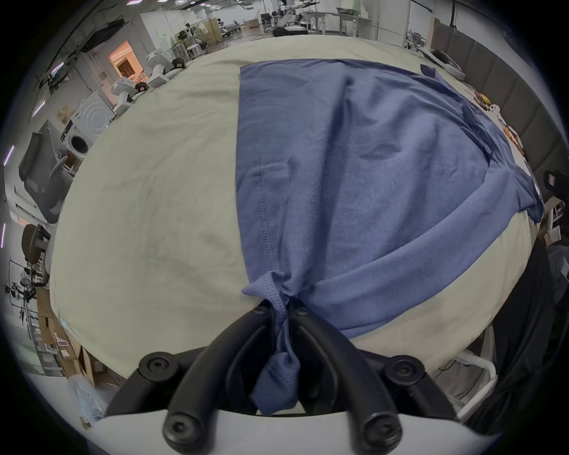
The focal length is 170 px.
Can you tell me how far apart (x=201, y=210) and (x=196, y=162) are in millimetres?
58

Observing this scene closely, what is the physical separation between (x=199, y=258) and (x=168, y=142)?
175 millimetres

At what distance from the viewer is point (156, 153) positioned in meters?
0.169

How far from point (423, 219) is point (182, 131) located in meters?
0.290

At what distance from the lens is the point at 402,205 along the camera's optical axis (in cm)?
11.6

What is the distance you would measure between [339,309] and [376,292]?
0.091 feet

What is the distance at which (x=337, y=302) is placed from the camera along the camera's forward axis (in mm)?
99

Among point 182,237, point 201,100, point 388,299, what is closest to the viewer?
point 388,299

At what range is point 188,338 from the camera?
0.313 feet

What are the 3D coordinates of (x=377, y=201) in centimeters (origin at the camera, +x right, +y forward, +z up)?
(7.6, 12.3, 2.2)

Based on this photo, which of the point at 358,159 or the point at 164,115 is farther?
the point at 164,115

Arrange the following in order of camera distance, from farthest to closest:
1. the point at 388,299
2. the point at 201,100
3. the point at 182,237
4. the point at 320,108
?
the point at 201,100
the point at 320,108
the point at 182,237
the point at 388,299

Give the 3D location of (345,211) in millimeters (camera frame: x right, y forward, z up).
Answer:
(46, 123, 13)

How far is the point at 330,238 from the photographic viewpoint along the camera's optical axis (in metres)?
0.117

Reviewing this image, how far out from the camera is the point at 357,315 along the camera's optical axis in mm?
96

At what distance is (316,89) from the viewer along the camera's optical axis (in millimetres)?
164

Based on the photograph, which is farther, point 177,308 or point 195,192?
point 195,192

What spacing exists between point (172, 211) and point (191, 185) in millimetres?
30

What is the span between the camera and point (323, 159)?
130 millimetres

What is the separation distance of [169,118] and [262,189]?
25.0 cm

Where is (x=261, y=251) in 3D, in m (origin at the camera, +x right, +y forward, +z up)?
(-0.016, 0.113, -0.016)

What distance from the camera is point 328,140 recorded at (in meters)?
0.136

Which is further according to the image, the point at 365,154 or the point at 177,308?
the point at 365,154
